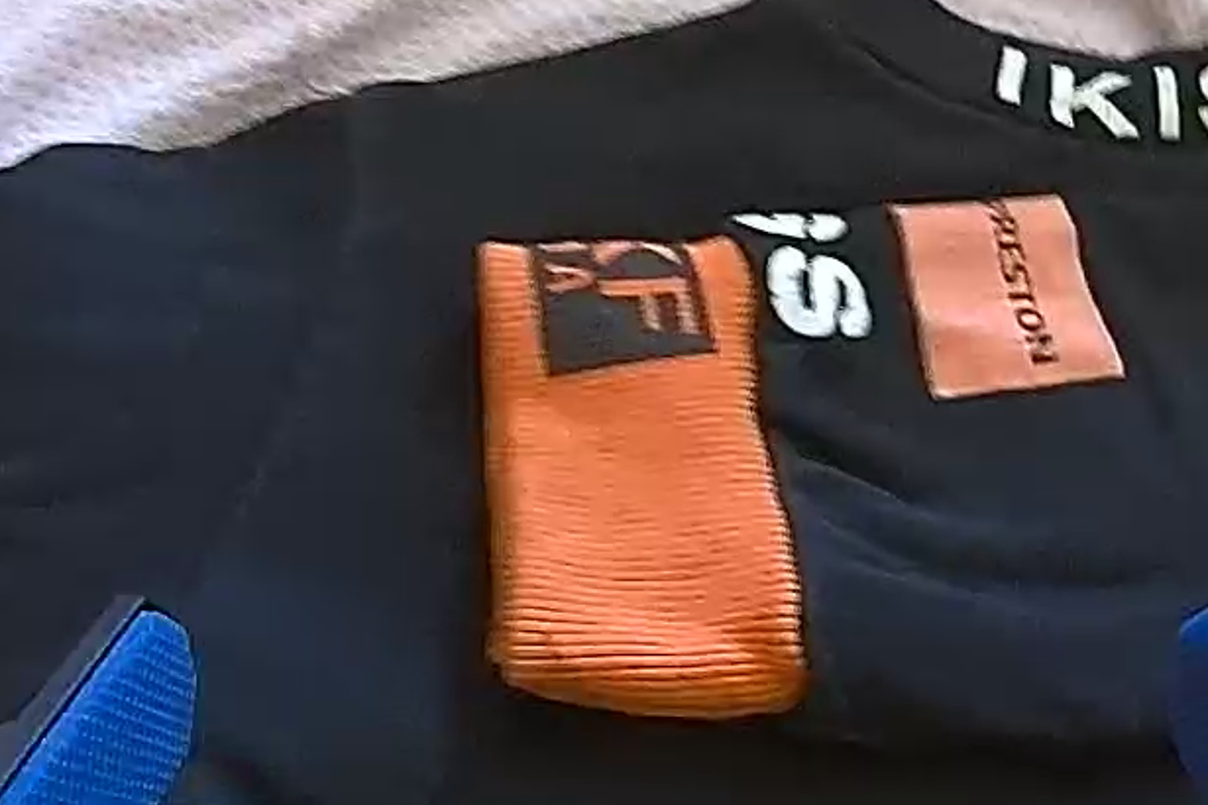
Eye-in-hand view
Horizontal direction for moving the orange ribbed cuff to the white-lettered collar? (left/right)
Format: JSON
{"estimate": "right"}
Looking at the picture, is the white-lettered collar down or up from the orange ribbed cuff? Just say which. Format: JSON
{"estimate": "up"}
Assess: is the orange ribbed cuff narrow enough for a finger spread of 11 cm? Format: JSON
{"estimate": true}
